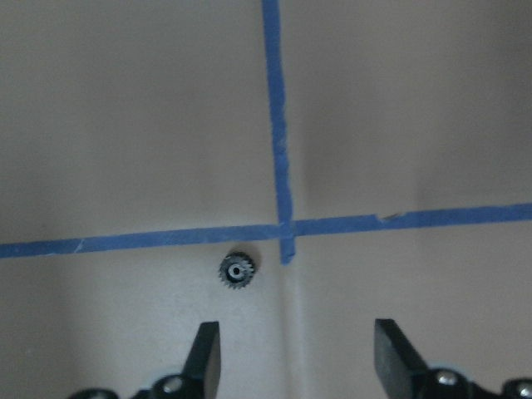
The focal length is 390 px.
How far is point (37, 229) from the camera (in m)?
0.263
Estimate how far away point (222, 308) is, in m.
0.252
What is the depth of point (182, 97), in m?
0.238
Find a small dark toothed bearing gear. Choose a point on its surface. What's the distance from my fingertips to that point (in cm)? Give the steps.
Where the fingertips would meet: at (296, 338), depth ≈ 16.0 cm
Small dark toothed bearing gear: at (237, 268), depth ≈ 24.4 cm
Forward = object depth − fingertip depth = 24.4 − 16.0 = 8.4 cm
Right of the fingertips ≈ -3.1 cm
Down from the fingertips ≈ -1.4 cm
Distance = √(forward² + right² + down²) = √(8.4² + (-3.1)² + (-1.4)²) = 9.1 cm
